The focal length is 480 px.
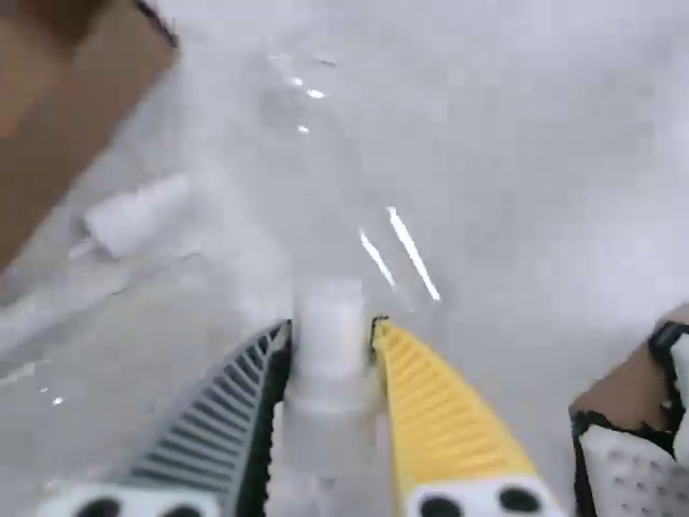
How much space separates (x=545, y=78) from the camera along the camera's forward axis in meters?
0.202

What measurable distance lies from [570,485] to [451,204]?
0.130 m

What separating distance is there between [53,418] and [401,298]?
0.152m

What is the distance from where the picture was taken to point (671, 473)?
0.195 meters

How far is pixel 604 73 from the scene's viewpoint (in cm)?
20.3

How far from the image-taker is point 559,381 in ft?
0.682

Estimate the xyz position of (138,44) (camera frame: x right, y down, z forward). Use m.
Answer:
(-0.073, -0.076, 0.172)

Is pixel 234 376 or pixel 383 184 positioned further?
pixel 383 184

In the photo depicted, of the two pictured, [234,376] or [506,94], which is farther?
[506,94]

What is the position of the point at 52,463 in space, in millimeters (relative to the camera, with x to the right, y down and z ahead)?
(-121, 84, 201)

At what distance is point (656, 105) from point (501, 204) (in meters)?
0.078

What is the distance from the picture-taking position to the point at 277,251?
0.202 meters

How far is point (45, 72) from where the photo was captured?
194 mm

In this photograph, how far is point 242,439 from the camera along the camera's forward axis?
3.46 inches

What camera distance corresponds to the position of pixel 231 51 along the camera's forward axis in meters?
0.197

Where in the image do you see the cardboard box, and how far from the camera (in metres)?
(65, 117), 0.165 metres

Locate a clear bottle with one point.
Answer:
(334, 248)

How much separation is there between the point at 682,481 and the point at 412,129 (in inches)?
7.07
